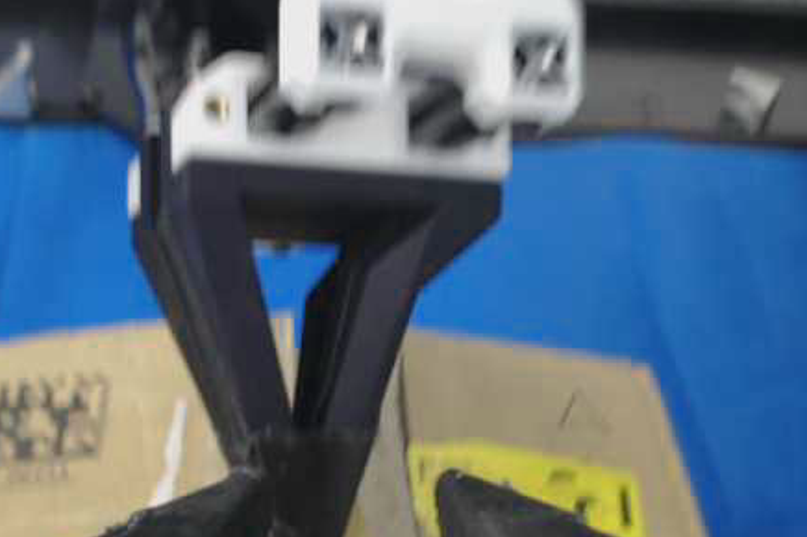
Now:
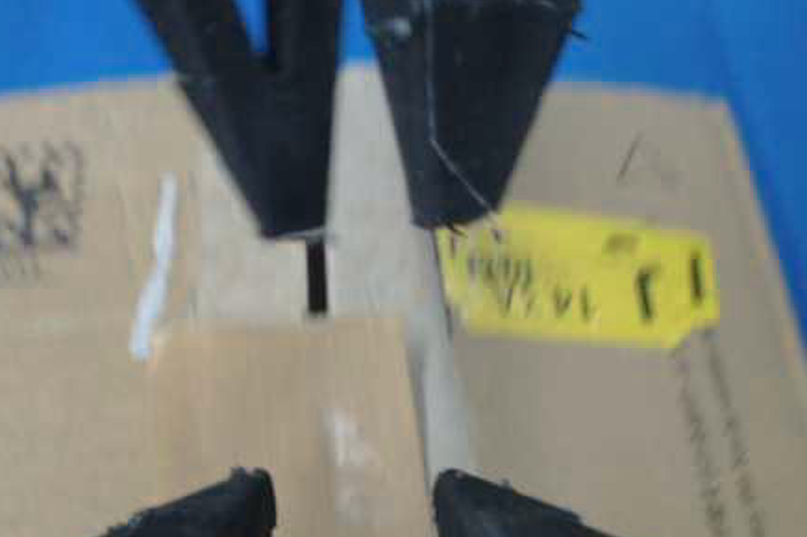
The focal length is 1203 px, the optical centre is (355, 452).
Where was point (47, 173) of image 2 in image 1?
[77, 397]
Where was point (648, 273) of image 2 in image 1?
[585, 501]
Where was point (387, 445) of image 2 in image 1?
out of view
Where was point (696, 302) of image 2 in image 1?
[625, 527]
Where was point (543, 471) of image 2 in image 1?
out of view
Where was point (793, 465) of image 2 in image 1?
out of view
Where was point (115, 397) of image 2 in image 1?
out of view
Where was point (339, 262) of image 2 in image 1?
hidden
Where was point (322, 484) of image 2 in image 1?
out of view
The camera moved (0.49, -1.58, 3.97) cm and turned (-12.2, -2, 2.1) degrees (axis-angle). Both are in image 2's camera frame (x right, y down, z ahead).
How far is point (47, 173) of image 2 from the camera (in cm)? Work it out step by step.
In image 1: (77, 397)
Lens distortion: small
With the camera's turn undone = (77, 397) rotated by (12.2, 2, -2.1) degrees = (106, 145)
Disparity in x = 106 − 47 = 59 px
Pixels from centre = 106 − 355 = -249 px
Depth = (focal length × move right − pixels from centre × move ahead) ÷ disparity = (1203 × 0.49 − (-249) × 3.97) ÷ 59 = (589.47 − (-988.53)) ÷ 59 = 1578 ÷ 59 = 26.7 cm
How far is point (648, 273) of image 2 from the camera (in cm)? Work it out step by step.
In image 1: (585, 501)
Lens distortion: small
With the camera's turn undone = (585, 501) rotated by (12.2, 2, -2.1) degrees = (630, 233)
Disparity in y = 233 − 273 = -40 px
Pixels from centre = 233 − 452 = -219 px
Depth = (focal length × move down − pixels from centre × move ahead) ÷ disparity = (1203 × (-1.58) − (-219) × 3.97) ÷ (-40) = (-1900.74 − (-869.43)) ÷ (-40) = -1031.31 ÷ (-40) = 25.8 cm
